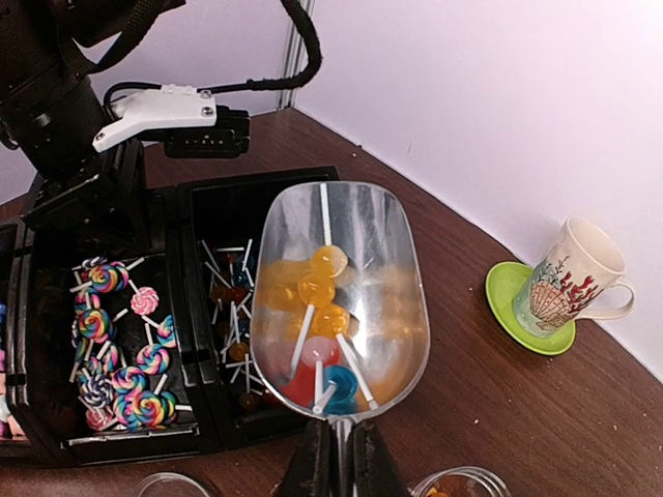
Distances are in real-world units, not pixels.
Prompt: Can you estimate how far the spot at pixel (616,303) is from the spot at pixel (438,230)?
Response: 31.8 cm

Prompt: what depth is the spot at pixel (73,18) at
Response: 10.8 cm

Prompt: For the spot at pixel (401,301) and the spot at pixel (616,303), whose distance to the camera is larger?
Response: the spot at pixel (616,303)

